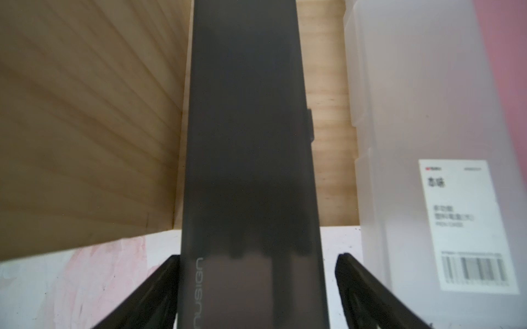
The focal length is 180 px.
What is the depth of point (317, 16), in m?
0.146
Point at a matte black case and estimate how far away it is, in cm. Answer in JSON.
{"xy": [251, 272], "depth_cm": 8.5}
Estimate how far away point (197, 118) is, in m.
0.103
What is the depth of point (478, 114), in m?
0.098
